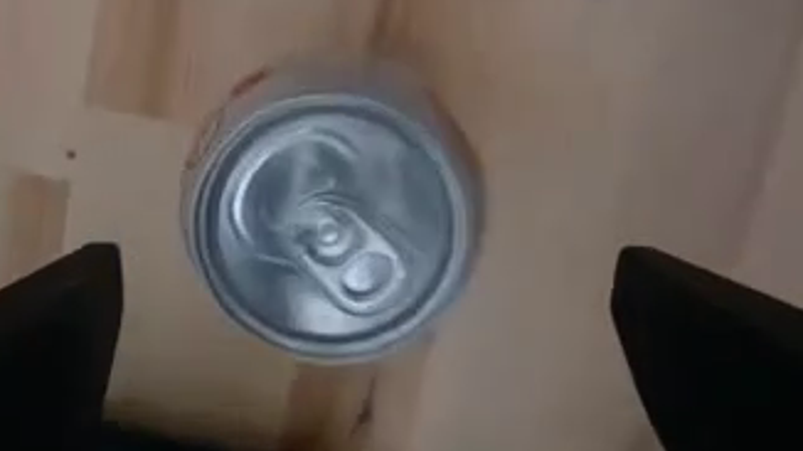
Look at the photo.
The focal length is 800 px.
Prompt: How long is a straight line from the fingertips to the silver canned beverage? A rough figure will do.
Response: Around 2 inches

